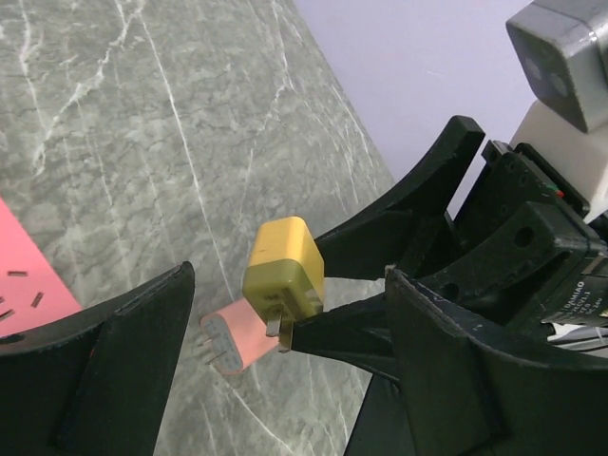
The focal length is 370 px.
Tapping the pink triangular socket block at (36, 299) on its right side as the camera sees it: will that move the pink triangular socket block at (36, 299) away from the yellow plug?
(A) yes
(B) no
A
Would nudging the yellow plug rightward in the camera's view give it more room from the pink triangular socket block at (36, 299)?
(A) yes
(B) no
A
